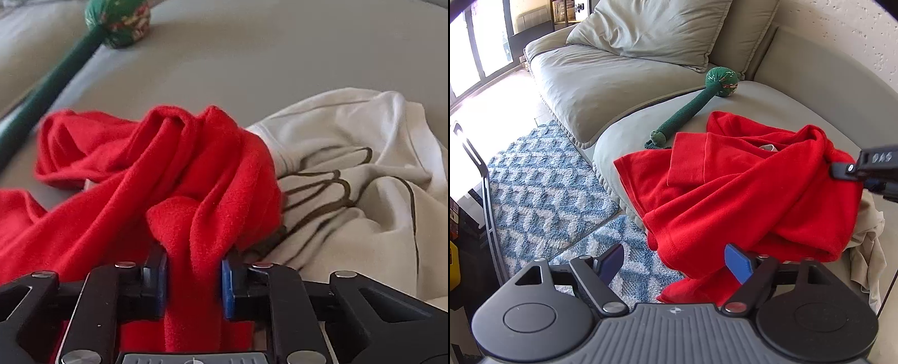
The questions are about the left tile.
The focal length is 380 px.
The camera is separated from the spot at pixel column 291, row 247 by 182 millimeters.
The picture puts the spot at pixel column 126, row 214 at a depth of 163 millimeters.
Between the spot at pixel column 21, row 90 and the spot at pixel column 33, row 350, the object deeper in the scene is the spot at pixel column 21, row 90.
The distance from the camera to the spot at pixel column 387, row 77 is 332 millimeters.
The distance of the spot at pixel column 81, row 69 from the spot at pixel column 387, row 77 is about 322 millimeters.
